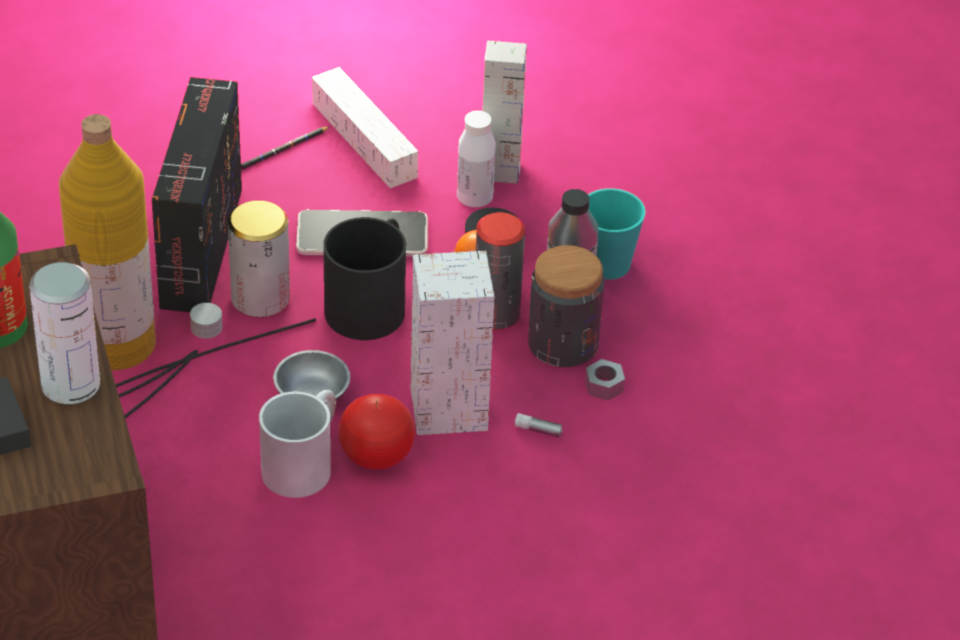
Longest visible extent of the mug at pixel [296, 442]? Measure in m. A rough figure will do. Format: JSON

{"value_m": 0.1}

